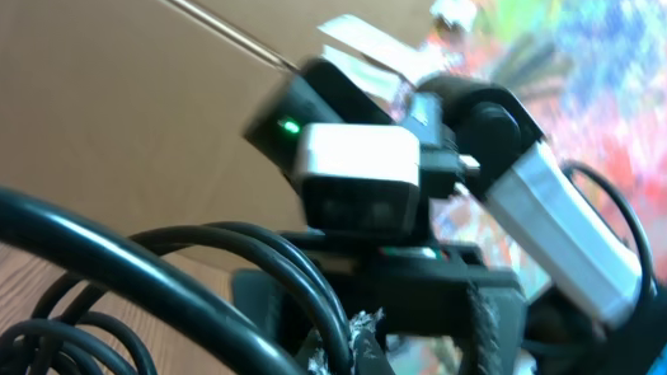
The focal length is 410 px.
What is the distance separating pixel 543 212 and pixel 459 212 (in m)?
0.717

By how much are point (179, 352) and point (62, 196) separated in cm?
36.5

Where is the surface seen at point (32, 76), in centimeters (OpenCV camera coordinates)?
(-47.5, -17.4, 67.1)

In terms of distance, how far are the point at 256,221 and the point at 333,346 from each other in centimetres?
78.9

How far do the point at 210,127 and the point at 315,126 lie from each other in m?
0.646

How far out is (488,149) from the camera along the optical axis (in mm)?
249

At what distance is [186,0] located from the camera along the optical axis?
68.2 cm

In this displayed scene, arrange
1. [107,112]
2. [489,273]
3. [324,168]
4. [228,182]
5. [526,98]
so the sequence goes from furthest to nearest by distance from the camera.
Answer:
[526,98], [228,182], [107,112], [489,273], [324,168]

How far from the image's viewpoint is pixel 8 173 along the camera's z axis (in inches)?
28.14

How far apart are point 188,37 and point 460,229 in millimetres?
718

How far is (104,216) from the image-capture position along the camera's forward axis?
0.778m

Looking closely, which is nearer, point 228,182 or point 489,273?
point 489,273

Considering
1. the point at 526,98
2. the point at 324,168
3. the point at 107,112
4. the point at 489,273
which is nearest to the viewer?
the point at 324,168

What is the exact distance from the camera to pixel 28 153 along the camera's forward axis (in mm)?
710

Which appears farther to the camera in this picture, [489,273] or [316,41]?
[316,41]

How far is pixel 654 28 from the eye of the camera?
2.981 ft

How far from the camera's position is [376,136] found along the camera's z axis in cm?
15.4

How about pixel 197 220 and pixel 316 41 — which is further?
pixel 197 220

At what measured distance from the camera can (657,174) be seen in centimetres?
107.5

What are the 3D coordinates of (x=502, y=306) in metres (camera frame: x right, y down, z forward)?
(0.071, 0.050, 0.170)

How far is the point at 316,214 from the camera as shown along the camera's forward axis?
0.162 m

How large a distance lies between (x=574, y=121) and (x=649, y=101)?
0.215 m

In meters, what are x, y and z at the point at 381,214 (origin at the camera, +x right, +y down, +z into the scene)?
(0.019, 0.010, 0.157)
